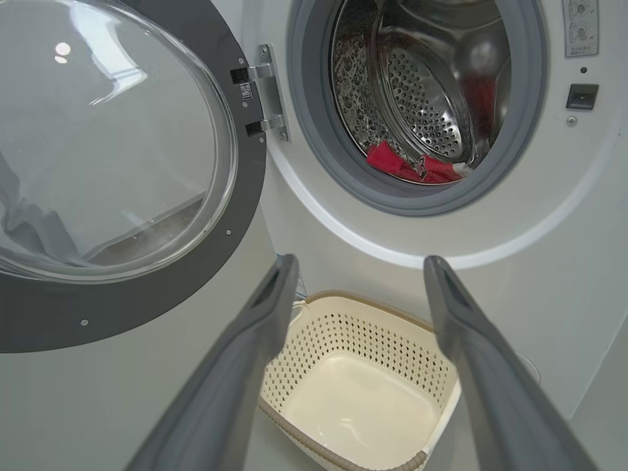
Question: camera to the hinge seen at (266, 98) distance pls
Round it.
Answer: roughly 19in

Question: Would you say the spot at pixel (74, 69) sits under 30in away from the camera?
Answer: yes

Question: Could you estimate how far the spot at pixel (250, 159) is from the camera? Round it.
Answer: roughly 19in

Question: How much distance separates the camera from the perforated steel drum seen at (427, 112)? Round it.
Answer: roughly 27in

